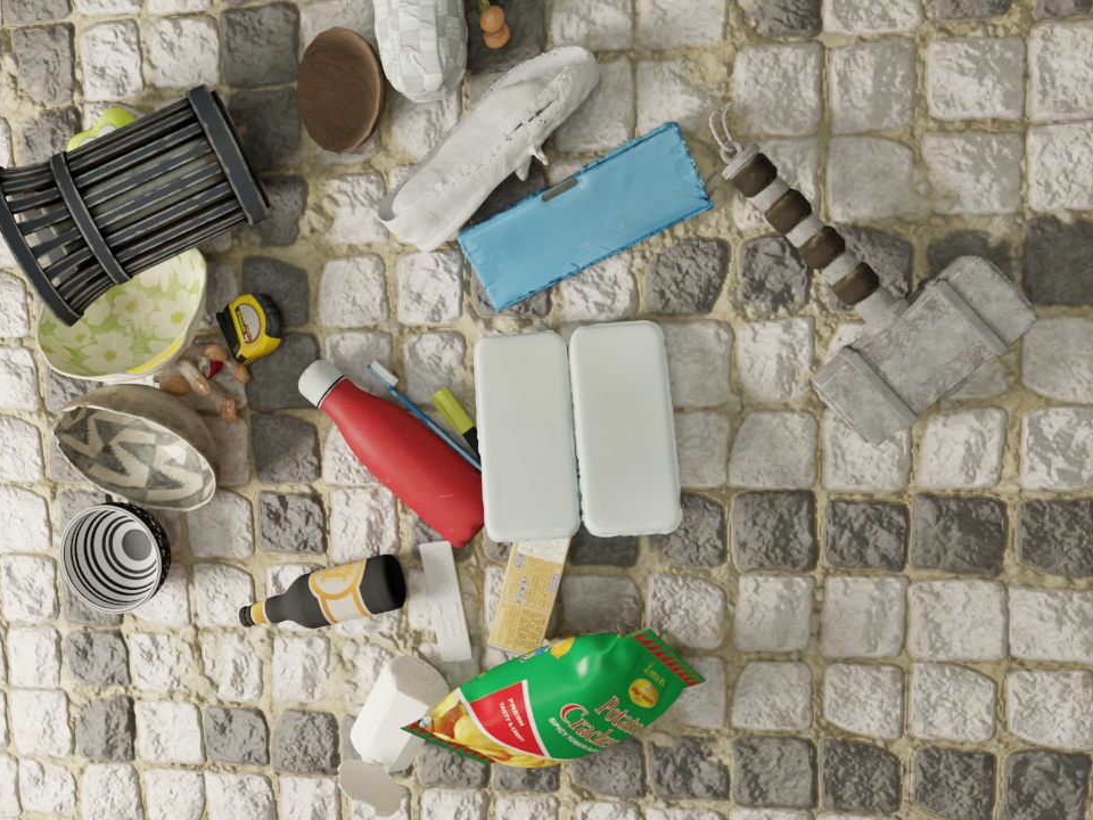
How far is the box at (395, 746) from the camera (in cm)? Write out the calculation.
Edges: (420, 658), (360, 802)
Physical span: about 15.9 cm
Span in the image = sqrt((420 - 360)^2 + (802 - 658)^2) = 156 px
Focal length: about 1040 px
Depth = focal length * physical span / span in the image = 1040 * 15.9 / 156 = 106.0 cm
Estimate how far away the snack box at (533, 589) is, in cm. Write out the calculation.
Edges: (543, 540), (513, 654)
Physical span: about 11.9 cm
Span in the image = sqrt((543 - 513)^2 + (654 - 540)^2) = 118 px
Depth = focal length * physical span / span in the image = 1040 * 11.9 / 118 = 104.9 cm
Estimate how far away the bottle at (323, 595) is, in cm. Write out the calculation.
Edges: (238, 616), (405, 577)
Physical span: about 18.2 cm
Span in the image = sqrt((405 - 238)^2 + (616 - 577)^2) = 171 px
Depth = focal length * physical span / span in the image = 1040 * 18.2 / 171 = 110.7 cm
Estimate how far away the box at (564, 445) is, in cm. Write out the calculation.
Edges: (593, 323), (595, 536)
Physical span: about 20.2 cm
Span in the image = sqrt((595 - 593)^2 + (536 - 323)^2) = 213 px
Depth = focal length * physical span / span in the image = 1040 * 20.2 / 213 = 98.6 cm
